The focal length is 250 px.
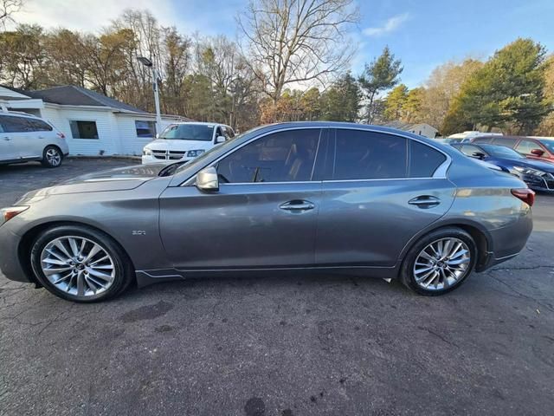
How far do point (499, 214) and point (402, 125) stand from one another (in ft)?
141

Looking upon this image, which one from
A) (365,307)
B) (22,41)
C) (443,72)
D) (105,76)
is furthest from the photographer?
(443,72)

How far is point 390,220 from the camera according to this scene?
86.4 inches

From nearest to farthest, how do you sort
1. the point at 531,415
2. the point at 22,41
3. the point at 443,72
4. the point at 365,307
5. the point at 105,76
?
the point at 531,415
the point at 365,307
the point at 22,41
the point at 105,76
the point at 443,72

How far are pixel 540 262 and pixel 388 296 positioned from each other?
99.5 inches

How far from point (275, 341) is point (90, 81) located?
36.9 meters

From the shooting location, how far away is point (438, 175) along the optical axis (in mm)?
2311

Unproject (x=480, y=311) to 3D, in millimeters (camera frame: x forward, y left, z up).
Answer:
(2299, -1906, -967)

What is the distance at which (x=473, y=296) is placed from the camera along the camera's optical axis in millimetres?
2518

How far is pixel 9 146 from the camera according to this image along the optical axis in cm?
770

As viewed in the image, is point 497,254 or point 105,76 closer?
point 497,254

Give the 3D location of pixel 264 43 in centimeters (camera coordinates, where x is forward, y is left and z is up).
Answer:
(2125, 108, 1417)

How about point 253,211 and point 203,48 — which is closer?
point 253,211

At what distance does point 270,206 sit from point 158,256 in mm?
1070

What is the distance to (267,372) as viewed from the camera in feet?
5.38

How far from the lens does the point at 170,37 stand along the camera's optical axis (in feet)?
102

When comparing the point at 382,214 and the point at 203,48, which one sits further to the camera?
the point at 203,48

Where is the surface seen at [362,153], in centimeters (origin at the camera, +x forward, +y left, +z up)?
(228, -79, 50)

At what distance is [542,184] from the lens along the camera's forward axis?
278 inches

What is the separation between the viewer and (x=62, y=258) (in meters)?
2.15

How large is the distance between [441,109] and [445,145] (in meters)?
48.8

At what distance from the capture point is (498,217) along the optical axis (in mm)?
2355

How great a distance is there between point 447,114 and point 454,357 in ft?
140
